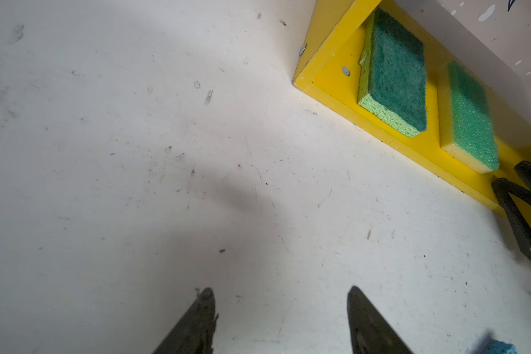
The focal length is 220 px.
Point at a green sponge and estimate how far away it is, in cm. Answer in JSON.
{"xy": [391, 94], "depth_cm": 19.6}
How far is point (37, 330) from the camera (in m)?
0.091
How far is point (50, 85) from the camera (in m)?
0.116
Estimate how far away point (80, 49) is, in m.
0.127
